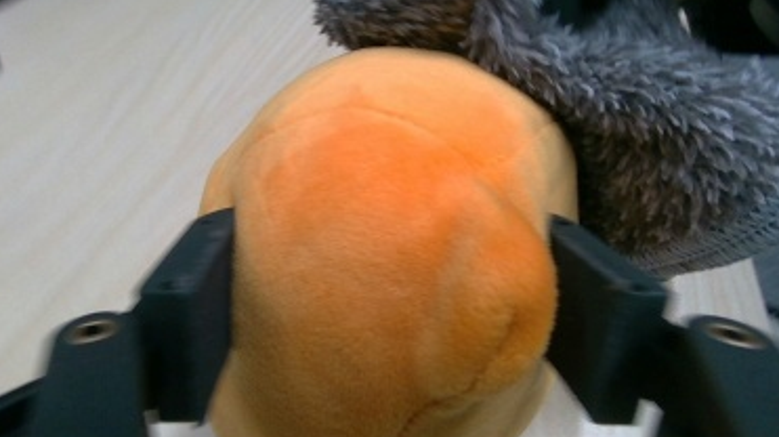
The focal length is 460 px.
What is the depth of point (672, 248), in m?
0.114
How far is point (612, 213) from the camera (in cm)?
11.5
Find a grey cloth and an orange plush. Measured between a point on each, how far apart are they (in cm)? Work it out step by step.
Grey cloth: at (666, 110), depth ≈ 9.8 cm
Orange plush: at (395, 177), depth ≈ 7.7 cm
Difference in the image plane ≈ 6.4 cm
Depth difference = 9.8 - 7.7 = 2.1 cm
Total distance = √(difference in the image plane² + depth difference²) = √(6.4² + 2.1²) = 6.7 cm
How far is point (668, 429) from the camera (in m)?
0.065
